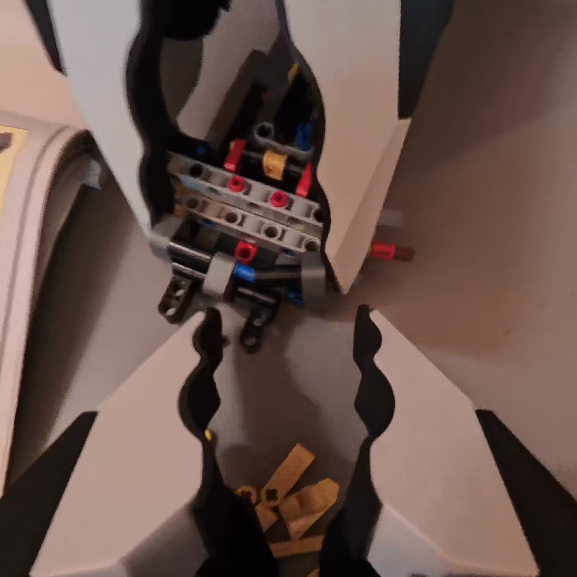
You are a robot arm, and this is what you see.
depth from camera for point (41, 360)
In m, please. 0.161 metres
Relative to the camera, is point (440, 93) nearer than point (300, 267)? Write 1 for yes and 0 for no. 0
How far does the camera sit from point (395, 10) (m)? 0.100 metres
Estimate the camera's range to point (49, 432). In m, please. 0.150 metres
